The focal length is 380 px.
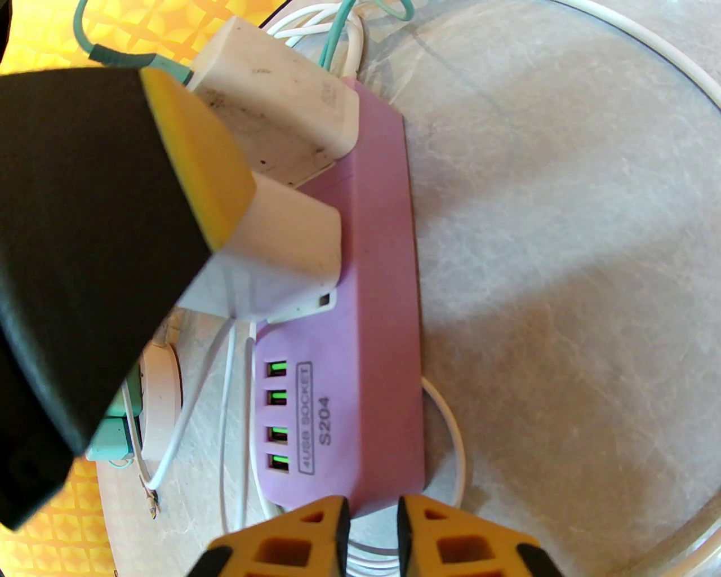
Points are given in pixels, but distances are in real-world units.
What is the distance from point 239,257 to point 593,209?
97mm

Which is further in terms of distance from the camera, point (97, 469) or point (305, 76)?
point (97, 469)

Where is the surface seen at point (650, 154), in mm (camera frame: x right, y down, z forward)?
(86, -47, 78)

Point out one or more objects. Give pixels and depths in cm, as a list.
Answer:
- round white socket [160, 394]: 23.3 cm
- marble table [562, 282]: 9.6 cm
- pink power strip [365, 315]: 10.5 cm

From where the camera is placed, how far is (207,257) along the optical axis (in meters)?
0.050

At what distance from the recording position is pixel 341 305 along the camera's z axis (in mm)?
106

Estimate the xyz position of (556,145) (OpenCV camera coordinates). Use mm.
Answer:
(63, -53, 101)

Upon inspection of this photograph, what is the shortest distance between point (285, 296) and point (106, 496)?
2.087 feet

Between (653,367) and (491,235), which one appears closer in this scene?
(653,367)

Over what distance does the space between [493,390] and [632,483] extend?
0.171ft

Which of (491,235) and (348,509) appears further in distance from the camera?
(491,235)

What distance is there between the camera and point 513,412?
9.9cm

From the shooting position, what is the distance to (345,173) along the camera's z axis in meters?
0.114

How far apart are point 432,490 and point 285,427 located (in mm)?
51

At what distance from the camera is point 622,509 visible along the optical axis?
0.070 meters

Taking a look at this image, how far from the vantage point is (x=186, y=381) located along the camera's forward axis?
9.61 inches

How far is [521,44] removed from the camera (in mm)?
112

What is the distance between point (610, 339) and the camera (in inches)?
3.30
